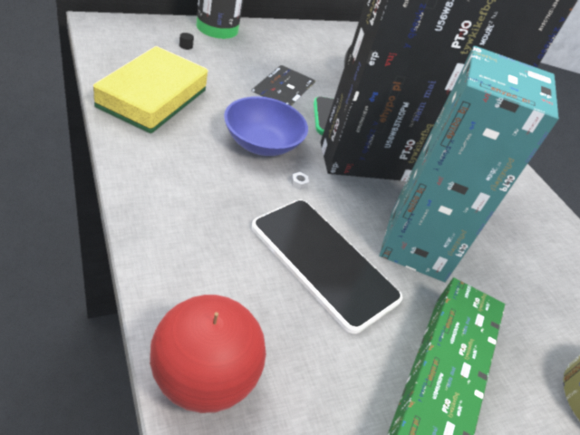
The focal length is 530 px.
[request] I need to know if the phone seen at (327,265) is closer than 30 cm to the camera.
(1) Yes
(2) No
[reply] (2) No
[request] Distance of the sponge seen at (150,89) from the lens?
(1) 56 cm
(2) 83 cm
(3) 38 cm
[reply] (1) 56 cm
[request] For this image, determine the depth of point (251,382).
(1) 17 cm
(2) 34 cm
(3) 9 cm
(4) 66 cm
[reply] (2) 34 cm
[request] Hey, which is nearer the camera, the box seen at (469,161) or the nut seen at (299,180)?
(1) the box
(2) the nut
[reply] (1) the box
[request] What's the range from the camera to point (182,131)?
(1) 57 cm
(2) 28 cm
(3) 14 cm
[reply] (1) 57 cm
[request] If you measured straight from the box seen at (469,161) to the nut seen at (299,180) with a ruler, what would you get?
(1) 10 cm
(2) 20 cm
[reply] (2) 20 cm
[request] farther from camera: point (568,389) or point (86,29)?
(1) point (86,29)
(2) point (568,389)
[reply] (1) point (86,29)
[request] What's the spatial distance between the phone seen at (327,265) and the sponge seen at (150,89)?
(1) 27 cm
(2) 53 cm
(3) 14 cm
[reply] (1) 27 cm
